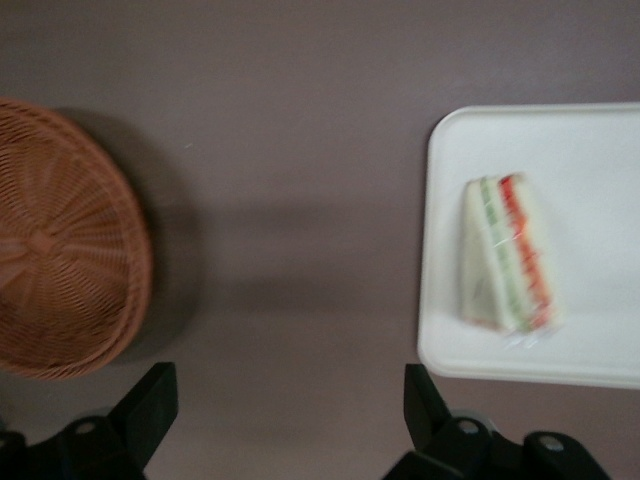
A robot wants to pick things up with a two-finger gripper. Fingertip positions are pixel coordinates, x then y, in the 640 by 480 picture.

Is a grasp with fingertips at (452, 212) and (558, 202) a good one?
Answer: No

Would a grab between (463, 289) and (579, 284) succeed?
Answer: Yes

